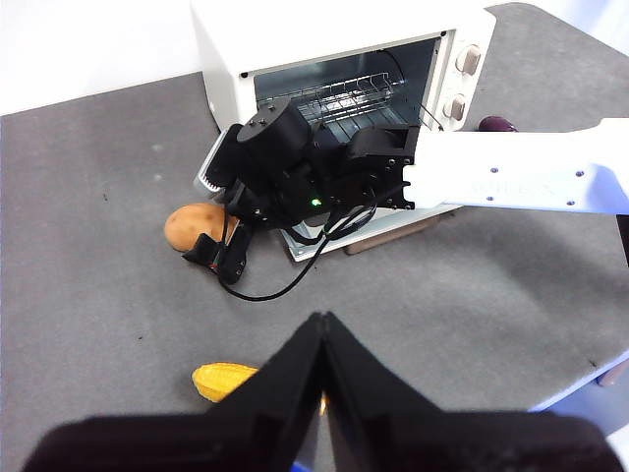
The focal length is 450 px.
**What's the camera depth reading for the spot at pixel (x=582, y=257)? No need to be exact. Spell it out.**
Five hundred eighty-three millimetres

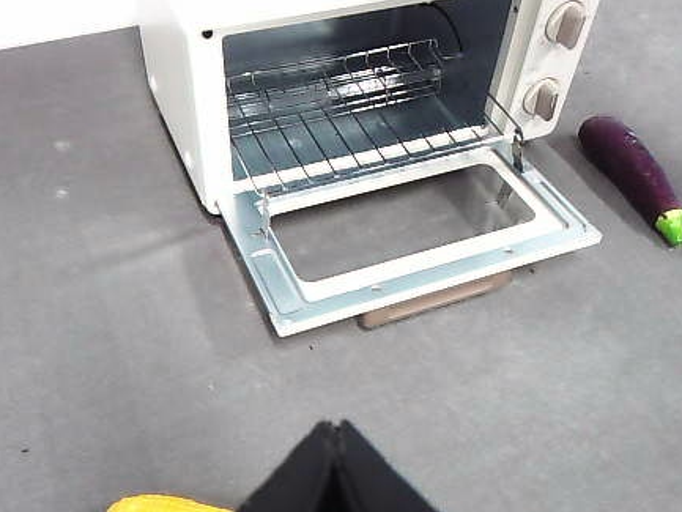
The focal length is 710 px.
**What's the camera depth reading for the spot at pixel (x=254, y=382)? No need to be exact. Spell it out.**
Five hundred forty millimetres

